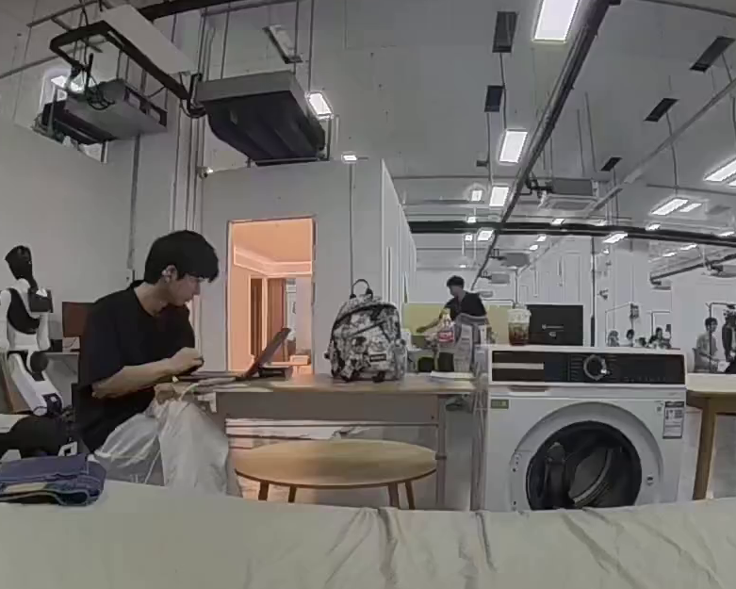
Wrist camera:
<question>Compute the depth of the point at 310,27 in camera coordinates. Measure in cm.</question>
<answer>Close to 670.8 centimetres.</answer>
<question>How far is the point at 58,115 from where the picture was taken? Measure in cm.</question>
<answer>Depth: 520.1 centimetres.</answer>
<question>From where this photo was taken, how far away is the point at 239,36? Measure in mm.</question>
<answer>Approximately 6739 millimetres.</answer>
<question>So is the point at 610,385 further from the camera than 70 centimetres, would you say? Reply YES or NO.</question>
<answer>YES</answer>
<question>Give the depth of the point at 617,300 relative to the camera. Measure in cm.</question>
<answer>That's 753.4 centimetres.</answer>
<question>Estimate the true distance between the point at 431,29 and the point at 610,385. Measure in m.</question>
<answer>I'd say 6.811 metres.</answer>
